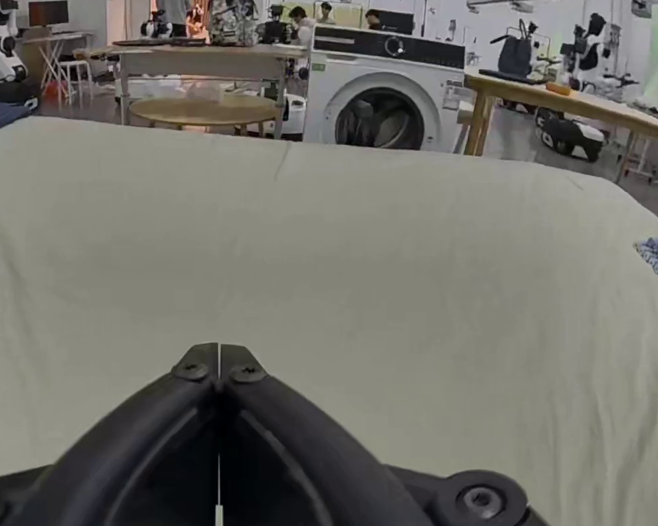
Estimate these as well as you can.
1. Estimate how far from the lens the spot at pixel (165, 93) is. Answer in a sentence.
The distance between the lens and the spot at pixel (165, 93) is 1709 millimetres.
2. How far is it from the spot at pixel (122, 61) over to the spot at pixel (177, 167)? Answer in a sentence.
Measured point to point, the spot at pixel (122, 61) and the spot at pixel (177, 167) are 1064 millimetres apart.
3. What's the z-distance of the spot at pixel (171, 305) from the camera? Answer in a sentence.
Along the camera's viewing axis, the spot at pixel (171, 305) is 352 millimetres out.
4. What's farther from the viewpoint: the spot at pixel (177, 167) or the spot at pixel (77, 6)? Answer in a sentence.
Seen from the camera, of the spot at pixel (177, 167) and the spot at pixel (77, 6) the further one is the spot at pixel (77, 6).
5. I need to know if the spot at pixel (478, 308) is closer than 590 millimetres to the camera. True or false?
true
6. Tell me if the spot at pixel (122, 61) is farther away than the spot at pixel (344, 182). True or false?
true
